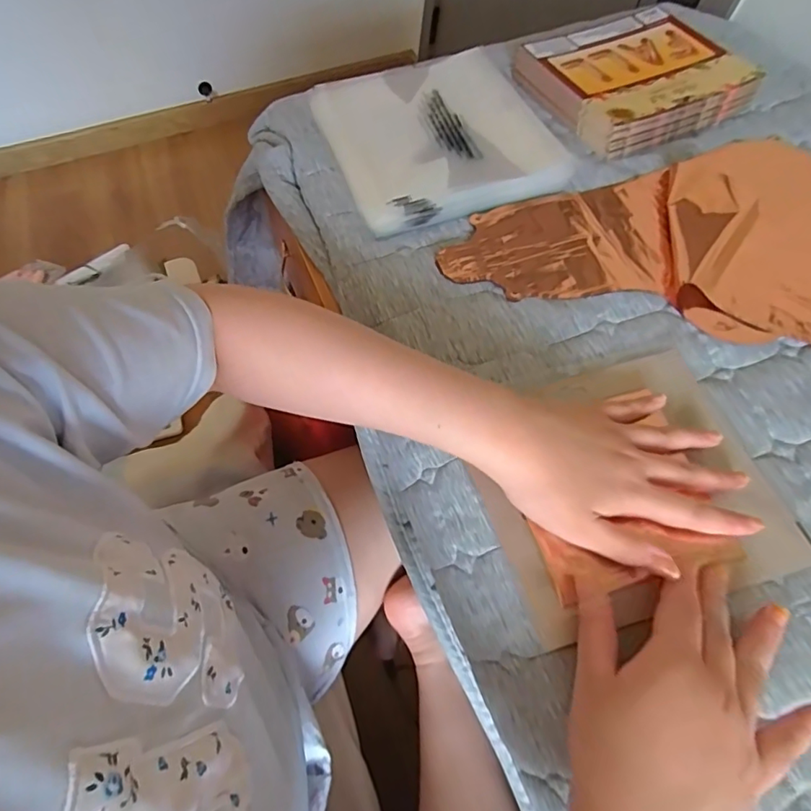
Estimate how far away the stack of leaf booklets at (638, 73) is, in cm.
59.1
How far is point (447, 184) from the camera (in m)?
0.545
